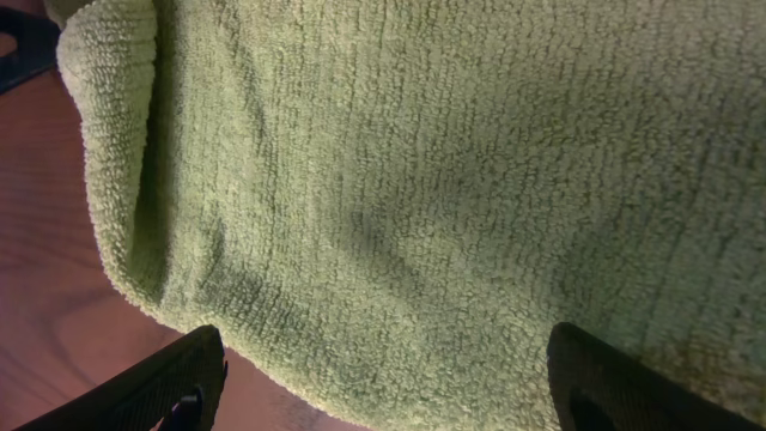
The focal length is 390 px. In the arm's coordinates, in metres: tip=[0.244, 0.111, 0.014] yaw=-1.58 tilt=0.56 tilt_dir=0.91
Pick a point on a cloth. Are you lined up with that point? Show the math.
Cloth: pixel (408, 178)
Going straight down, the gripper lands at: (410, 327)
Error right in the image ≈ -0.001 m
Error up in the image ≈ 0.044 m
Image right, in the arm's axes = (cos(yaw), sin(yaw)) = (cos(-1.58), sin(-1.58)) = (-0.009, -1.000)
Image up, in the arm's axes = (-sin(yaw), cos(yaw)) = (1.000, -0.009)
Move = error right · image right + error up · image up = -0.001 · (-0.009, -1.000) + 0.044 · (1.000, -0.009) = (0.044, 0.001) m
New position = tip + move = (0.244, 0.111) + (0.044, 0.001) = (0.288, 0.112) m
Distance to move = √(0.044² + 0.001²) = 0.044 m
Lined up (within 0.02 m)? 0.044 ≥ 0.02, so no
